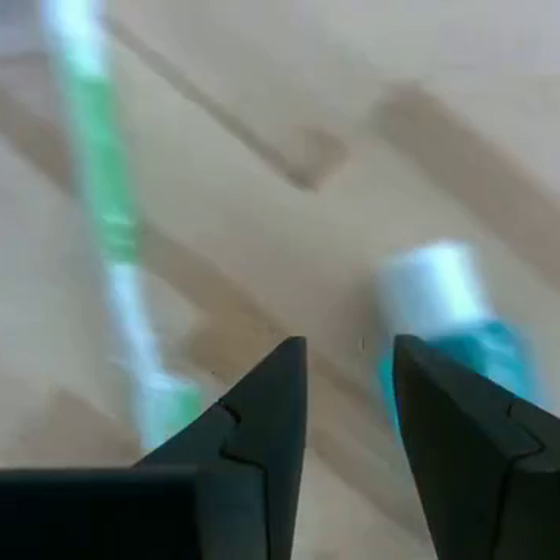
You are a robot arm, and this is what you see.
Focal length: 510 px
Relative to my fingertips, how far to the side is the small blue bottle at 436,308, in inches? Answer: Roughly 0.9 in right.
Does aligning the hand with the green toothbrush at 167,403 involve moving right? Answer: No
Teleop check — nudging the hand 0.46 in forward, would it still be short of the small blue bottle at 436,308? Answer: Yes
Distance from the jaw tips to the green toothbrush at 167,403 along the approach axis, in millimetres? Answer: Looks like 28 mm.
